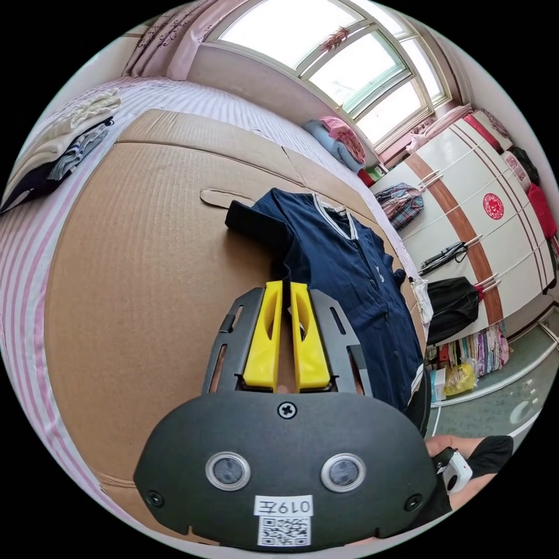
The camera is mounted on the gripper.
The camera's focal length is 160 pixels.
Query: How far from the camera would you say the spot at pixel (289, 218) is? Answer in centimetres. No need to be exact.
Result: The camera is 33 centimetres from the spot at pixel (289, 218).
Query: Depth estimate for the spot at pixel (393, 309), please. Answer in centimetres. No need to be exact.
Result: About 48 centimetres from the camera.
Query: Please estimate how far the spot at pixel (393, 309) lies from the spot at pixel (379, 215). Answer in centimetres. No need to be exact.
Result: roughly 118 centimetres
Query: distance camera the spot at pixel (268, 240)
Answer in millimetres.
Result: Looks like 244 millimetres.
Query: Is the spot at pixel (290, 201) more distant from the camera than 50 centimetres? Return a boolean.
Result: False
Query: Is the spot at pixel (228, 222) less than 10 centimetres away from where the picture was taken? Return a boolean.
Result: False
